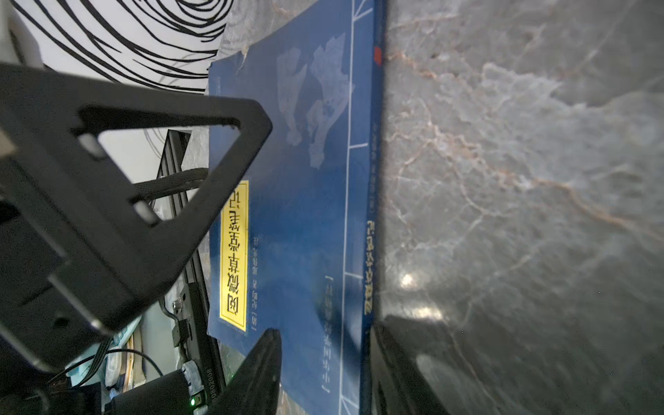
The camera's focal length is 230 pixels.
pixel column 361, row 339 depth estimate: 94 mm.
pixel column 228, row 240 depth: 160 mm.
pixel column 490, row 221 z distance from camera: 71 mm.
pixel column 536, row 189 distance to camera: 64 mm.
camera range to pixel column 97, row 149: 66 mm.
